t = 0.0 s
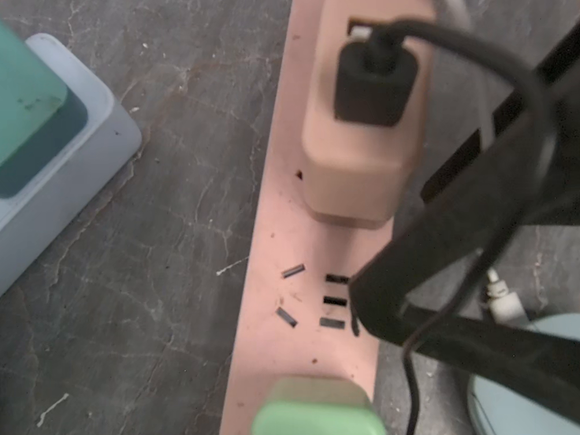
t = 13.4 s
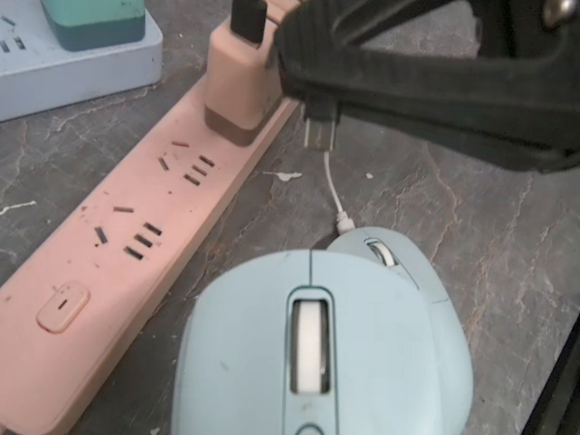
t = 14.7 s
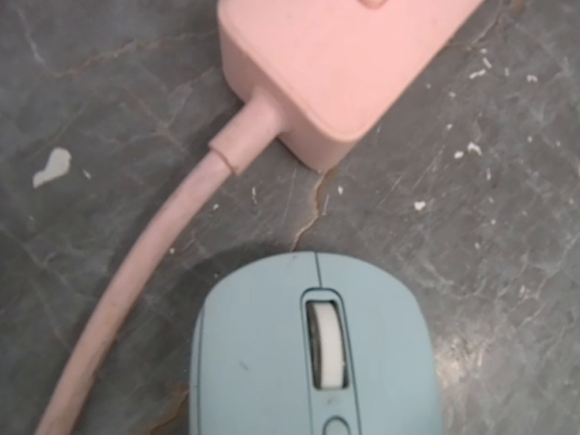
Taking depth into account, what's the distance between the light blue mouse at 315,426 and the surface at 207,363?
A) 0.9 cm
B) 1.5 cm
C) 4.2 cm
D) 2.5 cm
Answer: D)
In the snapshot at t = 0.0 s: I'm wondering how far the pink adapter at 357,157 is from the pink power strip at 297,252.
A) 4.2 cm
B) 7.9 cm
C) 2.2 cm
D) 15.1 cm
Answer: A)
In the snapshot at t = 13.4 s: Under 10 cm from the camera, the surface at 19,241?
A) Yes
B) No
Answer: B)
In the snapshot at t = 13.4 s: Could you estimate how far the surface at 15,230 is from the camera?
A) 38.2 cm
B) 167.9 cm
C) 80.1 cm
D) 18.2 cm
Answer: D)
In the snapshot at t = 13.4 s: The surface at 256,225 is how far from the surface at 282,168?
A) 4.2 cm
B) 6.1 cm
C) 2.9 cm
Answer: A)
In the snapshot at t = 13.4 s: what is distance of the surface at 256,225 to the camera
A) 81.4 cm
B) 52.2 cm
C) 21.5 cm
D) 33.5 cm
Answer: C)
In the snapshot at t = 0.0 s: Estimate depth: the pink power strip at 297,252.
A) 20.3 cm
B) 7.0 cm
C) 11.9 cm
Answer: C)
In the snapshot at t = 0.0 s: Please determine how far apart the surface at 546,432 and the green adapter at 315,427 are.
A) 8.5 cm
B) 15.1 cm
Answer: A)
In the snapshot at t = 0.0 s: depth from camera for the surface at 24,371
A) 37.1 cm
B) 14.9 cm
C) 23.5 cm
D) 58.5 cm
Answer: B)
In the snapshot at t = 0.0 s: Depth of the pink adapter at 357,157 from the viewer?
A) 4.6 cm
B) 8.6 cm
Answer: B)
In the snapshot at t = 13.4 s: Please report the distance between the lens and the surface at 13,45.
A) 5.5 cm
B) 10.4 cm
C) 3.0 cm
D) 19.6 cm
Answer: D)
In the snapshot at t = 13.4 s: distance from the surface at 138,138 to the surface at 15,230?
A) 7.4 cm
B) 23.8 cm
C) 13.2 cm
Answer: A)
